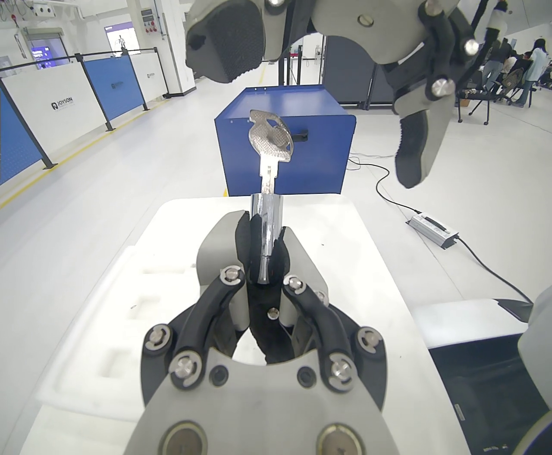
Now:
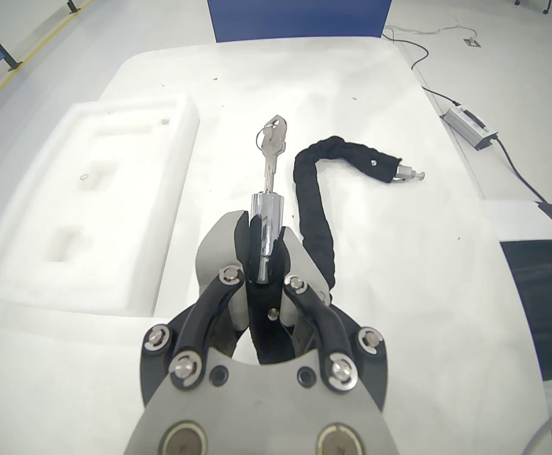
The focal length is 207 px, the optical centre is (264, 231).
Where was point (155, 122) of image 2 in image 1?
[187, 265]
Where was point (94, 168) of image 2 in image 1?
[141, 300]
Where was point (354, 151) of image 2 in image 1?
hidden
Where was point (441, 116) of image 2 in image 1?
[407, 222]
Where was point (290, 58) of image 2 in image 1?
hidden
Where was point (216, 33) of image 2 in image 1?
[228, 188]
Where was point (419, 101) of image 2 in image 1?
[366, 245]
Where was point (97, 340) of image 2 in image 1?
hidden
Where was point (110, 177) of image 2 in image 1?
[152, 309]
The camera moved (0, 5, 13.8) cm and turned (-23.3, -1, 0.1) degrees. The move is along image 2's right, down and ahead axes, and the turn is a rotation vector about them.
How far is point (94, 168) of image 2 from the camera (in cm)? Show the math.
Match in image 1: (141, 300)
Lens distortion: too large to triangulate
Depth by eye ≈ 25.6 cm
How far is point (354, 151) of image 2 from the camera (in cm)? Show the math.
Match in image 1: hidden, so can't triangulate
Depth by eye ≈ 25.9 cm
